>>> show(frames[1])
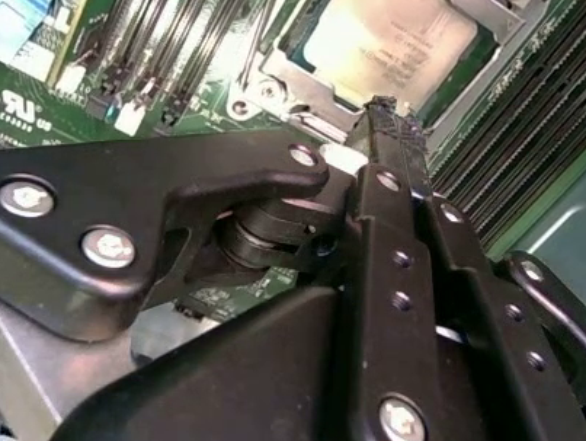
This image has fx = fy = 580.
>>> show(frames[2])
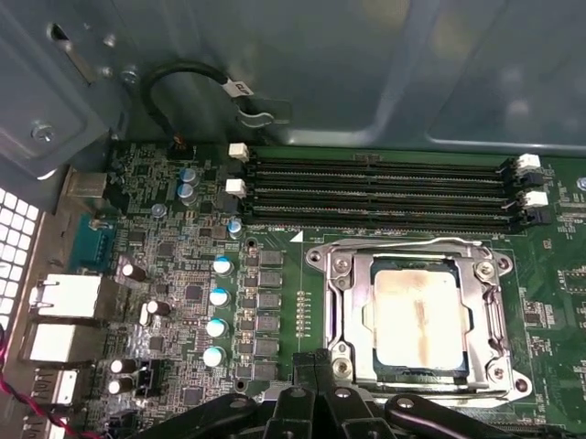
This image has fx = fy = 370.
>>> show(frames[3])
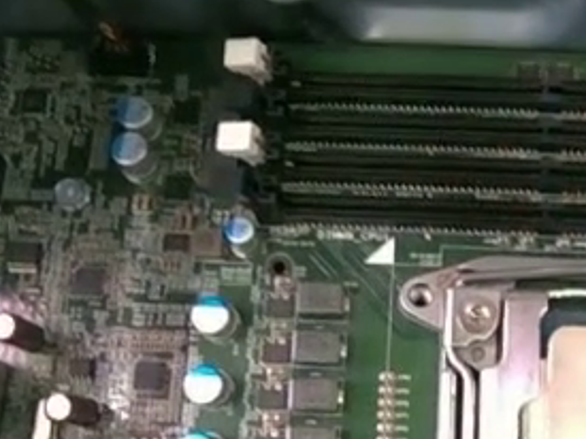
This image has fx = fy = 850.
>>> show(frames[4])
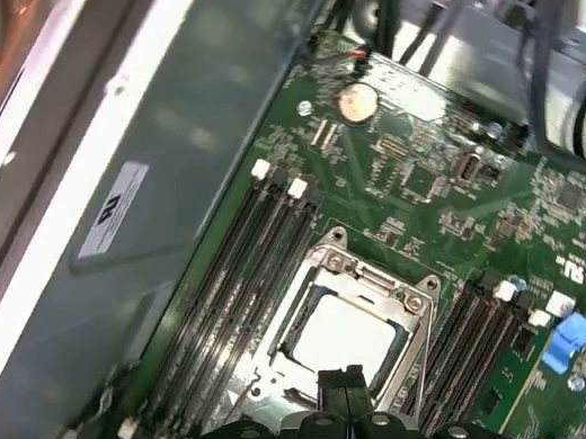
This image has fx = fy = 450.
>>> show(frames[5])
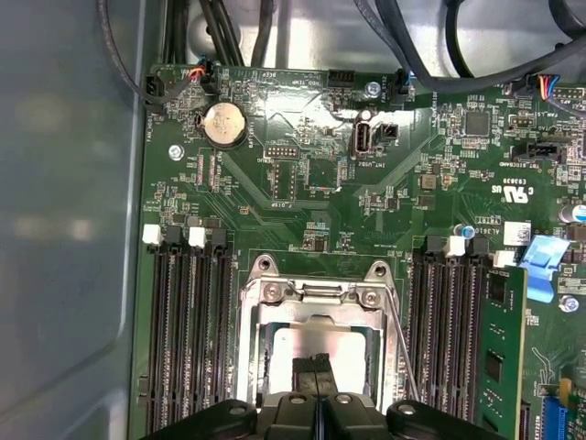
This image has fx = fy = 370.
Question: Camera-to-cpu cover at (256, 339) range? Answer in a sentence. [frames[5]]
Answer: The cpu cover at (256, 339) lies at roughly 172 mm from the camera.

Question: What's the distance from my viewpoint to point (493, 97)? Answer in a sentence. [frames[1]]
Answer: The range from the camera to point (493, 97) is 185 mm.

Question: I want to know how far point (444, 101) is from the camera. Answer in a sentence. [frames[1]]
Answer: The camera sees point (444, 101) at a depth of 184 mm.

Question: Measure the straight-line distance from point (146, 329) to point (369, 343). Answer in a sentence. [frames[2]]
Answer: Going straight from point (146, 329) to point (369, 343) covers 103 mm.

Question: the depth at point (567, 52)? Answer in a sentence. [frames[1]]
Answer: The camera is separated from point (567, 52) by 175 mm.

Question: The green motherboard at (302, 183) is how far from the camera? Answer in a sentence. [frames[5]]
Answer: The green motherboard at (302, 183) appears at a camera distance of 177 mm.

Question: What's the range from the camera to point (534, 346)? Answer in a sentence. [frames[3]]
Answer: The estimated depth of point (534, 346) from the camera is 172 mm.

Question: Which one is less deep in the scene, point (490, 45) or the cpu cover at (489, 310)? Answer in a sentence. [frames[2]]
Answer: In the depth comparison of point (490, 45) and the cpu cover at (489, 310), the closer one is point (490, 45).

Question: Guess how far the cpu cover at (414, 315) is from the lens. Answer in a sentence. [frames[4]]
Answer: Looking through the camera, the cpu cover at (414, 315) is about 227 mm away.

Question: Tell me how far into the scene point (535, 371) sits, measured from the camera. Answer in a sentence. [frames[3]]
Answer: The scene depth at point (535, 371) is 171 mm.

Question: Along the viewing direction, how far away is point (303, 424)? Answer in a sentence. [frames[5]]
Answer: From the lens, point (303, 424) is about 94 mm away.

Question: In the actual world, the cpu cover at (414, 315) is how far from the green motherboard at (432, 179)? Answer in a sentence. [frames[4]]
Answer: Measured in 3D, the distance from the cpu cover at (414, 315) to the green motherboard at (432, 179) is 71 mm.

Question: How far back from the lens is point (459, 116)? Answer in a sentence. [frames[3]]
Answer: The camera sees point (459, 116) at a depth of 196 mm.

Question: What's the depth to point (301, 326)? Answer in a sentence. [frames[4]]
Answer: The estimated depth of point (301, 326) from the camera is 232 mm.

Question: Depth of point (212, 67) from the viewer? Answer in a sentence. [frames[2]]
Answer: The distance from the camera to point (212, 67) is 151 mm.

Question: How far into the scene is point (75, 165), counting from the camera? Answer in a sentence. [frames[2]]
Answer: The photo places point (75, 165) at a depth of 167 mm.

